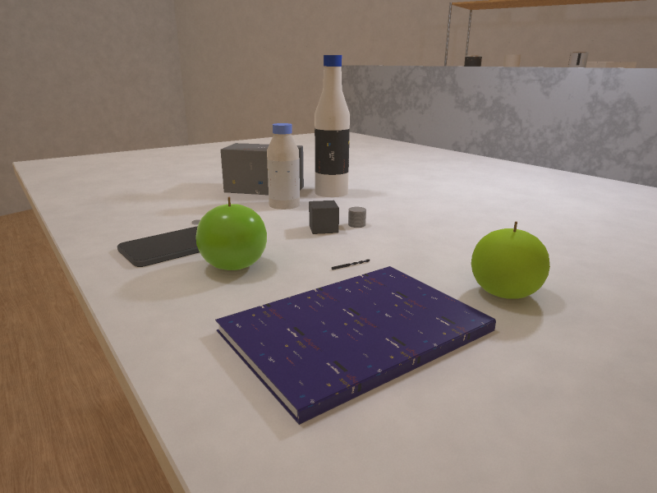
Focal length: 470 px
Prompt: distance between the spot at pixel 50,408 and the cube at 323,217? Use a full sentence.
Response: The 3D distance between the spot at pixel 50,408 and the cube at 323,217 comes to 134 centimeters.

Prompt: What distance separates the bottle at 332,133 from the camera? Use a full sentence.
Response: The image puts the bottle at 332,133 at a depth of 77 centimeters.

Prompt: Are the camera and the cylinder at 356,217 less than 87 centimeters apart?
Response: Yes

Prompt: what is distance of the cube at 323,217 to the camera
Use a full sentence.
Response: The depth of the cube at 323,217 is 63 centimeters.

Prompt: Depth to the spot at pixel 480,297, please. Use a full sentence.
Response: Seen from the camera, the spot at pixel 480,297 lies at a depth of 47 centimeters.

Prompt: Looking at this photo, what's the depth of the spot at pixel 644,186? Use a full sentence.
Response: The camera's distance to the spot at pixel 644,186 comes out to 90 centimeters.

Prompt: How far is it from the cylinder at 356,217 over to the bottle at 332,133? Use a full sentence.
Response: Measured point to point, the cylinder at 356,217 and the bottle at 332,133 are 19 centimeters apart.

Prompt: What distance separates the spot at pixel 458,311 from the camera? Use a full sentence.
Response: As far as I can tell, the spot at pixel 458,311 is 42 centimeters from the camera.

